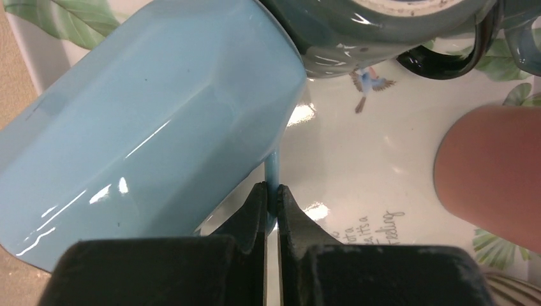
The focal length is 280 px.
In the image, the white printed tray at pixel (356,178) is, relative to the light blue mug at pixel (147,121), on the right.
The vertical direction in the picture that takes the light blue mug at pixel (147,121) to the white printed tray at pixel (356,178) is down.
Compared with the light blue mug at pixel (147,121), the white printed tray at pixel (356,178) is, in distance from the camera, farther.
